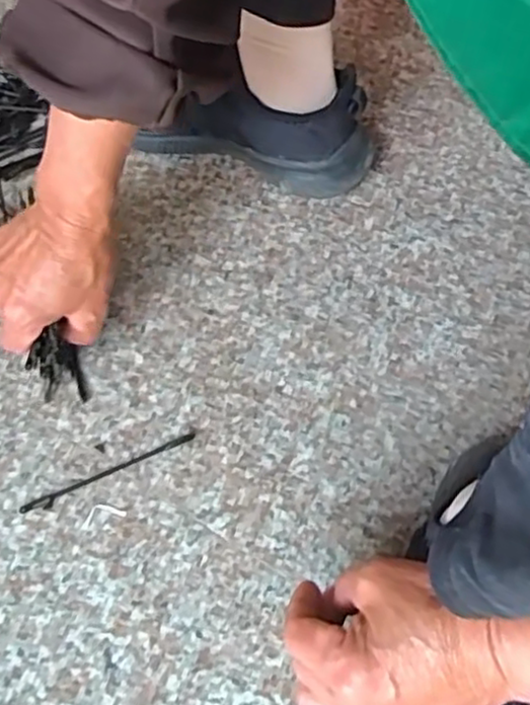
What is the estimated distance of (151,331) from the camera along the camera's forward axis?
0.512 meters

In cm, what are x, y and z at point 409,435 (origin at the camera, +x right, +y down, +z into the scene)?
(9.9, 5.6, 48.3)

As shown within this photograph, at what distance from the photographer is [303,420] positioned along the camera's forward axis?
1.592ft

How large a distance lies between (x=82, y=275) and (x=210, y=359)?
11.3 centimetres

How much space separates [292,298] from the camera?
0.531 metres

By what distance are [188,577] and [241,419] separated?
0.108 metres

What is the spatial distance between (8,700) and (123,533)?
0.107 meters

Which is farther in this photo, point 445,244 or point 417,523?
point 445,244

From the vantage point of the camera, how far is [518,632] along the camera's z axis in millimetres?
294

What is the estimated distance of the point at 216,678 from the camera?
411 mm

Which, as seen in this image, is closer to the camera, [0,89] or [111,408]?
[111,408]

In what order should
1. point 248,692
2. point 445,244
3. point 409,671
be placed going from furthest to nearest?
point 445,244, point 248,692, point 409,671

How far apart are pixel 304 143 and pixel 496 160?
175 millimetres

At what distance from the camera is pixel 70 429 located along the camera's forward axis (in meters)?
0.477

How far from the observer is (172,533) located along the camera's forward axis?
0.448m

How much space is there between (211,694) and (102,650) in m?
0.067

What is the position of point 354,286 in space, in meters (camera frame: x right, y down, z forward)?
(0.067, -0.050, 0.534)

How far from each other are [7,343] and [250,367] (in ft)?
0.533

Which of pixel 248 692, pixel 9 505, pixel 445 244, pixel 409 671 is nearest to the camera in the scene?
pixel 409 671

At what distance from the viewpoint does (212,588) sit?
0.434 metres

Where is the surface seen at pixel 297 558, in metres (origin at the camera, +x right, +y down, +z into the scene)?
(0.020, 0.128, 0.443)

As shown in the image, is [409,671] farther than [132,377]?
No

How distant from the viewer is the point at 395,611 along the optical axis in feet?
1.048
